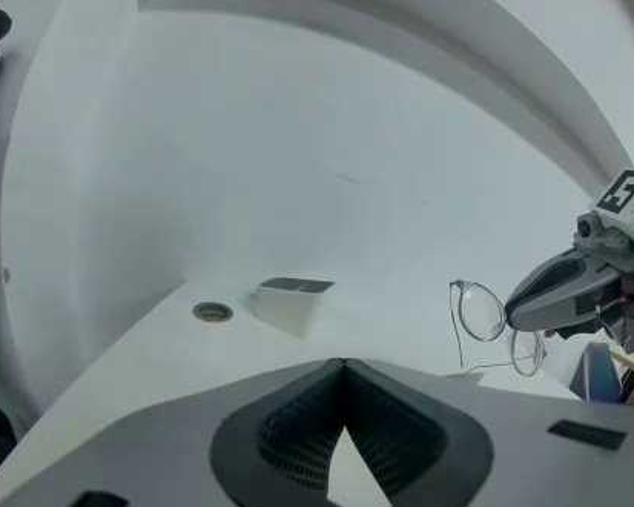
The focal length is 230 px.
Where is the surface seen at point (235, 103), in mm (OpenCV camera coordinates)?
(-155, -271, 374)

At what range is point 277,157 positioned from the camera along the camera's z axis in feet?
1.324

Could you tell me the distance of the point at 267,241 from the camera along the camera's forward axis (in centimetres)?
44.0

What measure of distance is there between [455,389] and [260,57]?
52.6 centimetres

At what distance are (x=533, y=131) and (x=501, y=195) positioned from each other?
222 millimetres

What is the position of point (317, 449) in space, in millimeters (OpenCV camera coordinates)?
(-2, 77, 76)

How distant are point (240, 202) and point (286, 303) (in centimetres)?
20.4

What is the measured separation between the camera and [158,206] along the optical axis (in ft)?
1.340

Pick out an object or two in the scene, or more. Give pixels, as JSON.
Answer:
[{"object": "glasses", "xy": [484, 315]}]

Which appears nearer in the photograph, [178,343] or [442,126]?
[178,343]

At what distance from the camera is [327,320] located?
0.444 meters

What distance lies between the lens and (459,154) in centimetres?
41.9

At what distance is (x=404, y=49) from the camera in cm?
35.8

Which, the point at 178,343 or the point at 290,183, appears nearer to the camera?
the point at 178,343

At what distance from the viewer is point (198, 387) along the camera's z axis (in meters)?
0.215

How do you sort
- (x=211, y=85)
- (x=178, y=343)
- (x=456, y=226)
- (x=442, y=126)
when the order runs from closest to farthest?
(x=178, y=343), (x=211, y=85), (x=442, y=126), (x=456, y=226)

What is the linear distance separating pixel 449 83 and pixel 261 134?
1.340 feet

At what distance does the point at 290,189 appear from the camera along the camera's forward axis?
1.376 feet
